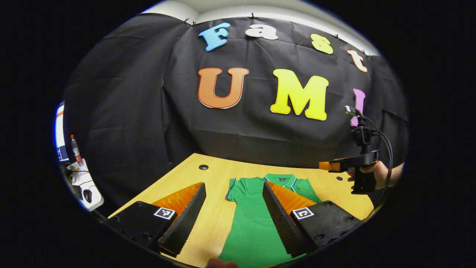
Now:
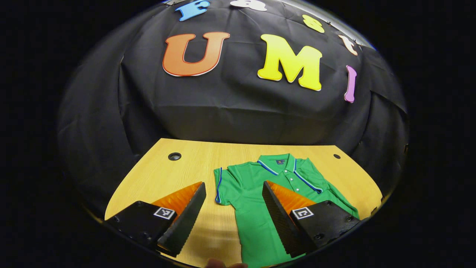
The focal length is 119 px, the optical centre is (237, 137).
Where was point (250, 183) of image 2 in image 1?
[253, 190]
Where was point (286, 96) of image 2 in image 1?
[294, 127]
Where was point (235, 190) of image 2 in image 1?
[241, 193]
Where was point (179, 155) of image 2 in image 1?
[206, 167]
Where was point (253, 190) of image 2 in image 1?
[255, 195]
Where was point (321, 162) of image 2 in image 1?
[320, 182]
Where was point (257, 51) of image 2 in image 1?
[271, 87]
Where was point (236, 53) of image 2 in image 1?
[254, 89]
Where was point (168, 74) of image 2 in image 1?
[203, 104]
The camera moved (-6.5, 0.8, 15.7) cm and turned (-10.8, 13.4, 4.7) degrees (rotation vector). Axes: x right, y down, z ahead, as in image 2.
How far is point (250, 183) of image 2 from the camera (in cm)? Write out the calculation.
Match in image 1: (253, 190)
Lens distortion: too large to triangulate
Depth by eye: about 32.3 cm
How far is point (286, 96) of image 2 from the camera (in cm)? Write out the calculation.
Match in image 1: (294, 127)
Lens distortion: too large to triangulate
Depth by eye: about 47.4 cm
